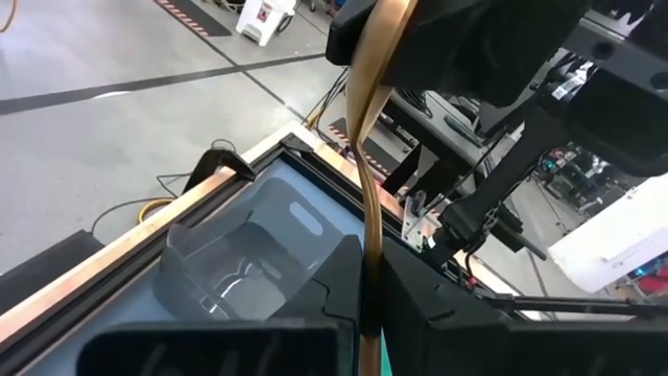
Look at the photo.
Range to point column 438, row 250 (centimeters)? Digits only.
66.0

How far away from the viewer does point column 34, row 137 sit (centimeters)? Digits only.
133.1

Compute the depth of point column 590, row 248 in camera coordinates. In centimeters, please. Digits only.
370.0

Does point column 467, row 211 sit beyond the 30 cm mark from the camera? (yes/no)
yes

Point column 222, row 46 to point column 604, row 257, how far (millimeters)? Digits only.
4365

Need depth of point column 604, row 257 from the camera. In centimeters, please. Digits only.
352.2

